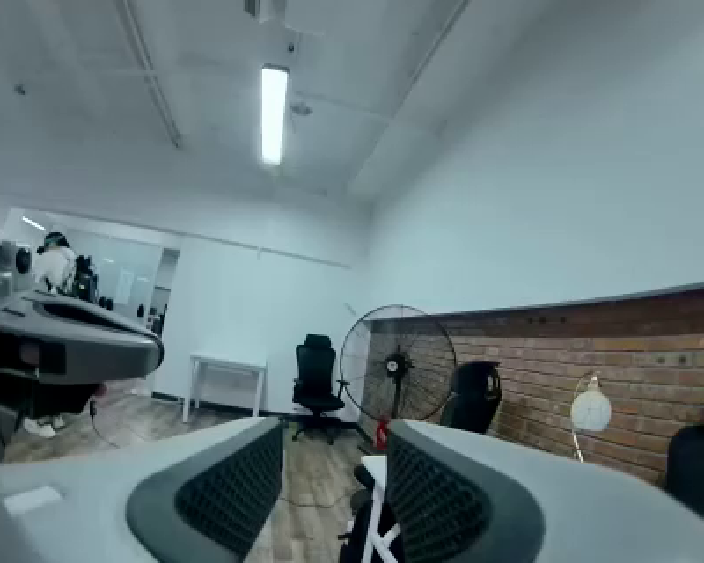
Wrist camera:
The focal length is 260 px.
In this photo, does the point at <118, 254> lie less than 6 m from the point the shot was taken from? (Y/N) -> Y
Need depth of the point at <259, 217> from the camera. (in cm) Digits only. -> 334.6
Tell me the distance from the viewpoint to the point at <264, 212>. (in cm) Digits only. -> 337.5
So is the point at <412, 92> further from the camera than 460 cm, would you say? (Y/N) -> N
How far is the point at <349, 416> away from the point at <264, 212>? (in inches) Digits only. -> 113.6
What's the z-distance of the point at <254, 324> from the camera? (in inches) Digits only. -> 123.0
